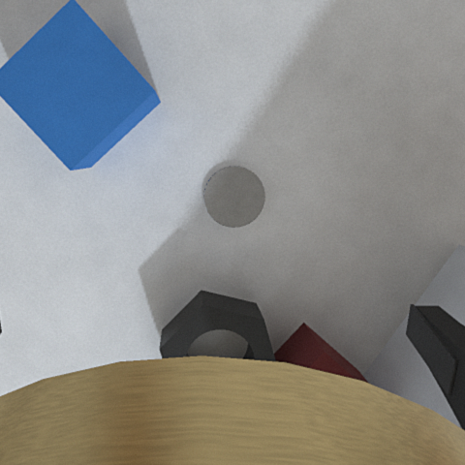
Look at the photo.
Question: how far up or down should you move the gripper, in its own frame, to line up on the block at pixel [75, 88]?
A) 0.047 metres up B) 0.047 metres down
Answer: A

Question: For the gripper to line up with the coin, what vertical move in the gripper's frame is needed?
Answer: 0.006 metres up

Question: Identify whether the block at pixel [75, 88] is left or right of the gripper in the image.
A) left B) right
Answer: A

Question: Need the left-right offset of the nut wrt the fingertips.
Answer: 0.004 metres right

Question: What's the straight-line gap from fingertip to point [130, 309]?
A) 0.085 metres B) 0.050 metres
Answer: A

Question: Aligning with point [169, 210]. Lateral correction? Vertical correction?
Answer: 0.013 metres left, then 0.000 metres up

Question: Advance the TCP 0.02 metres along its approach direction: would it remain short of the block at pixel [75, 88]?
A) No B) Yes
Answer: B

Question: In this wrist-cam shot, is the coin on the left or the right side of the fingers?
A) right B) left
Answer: A

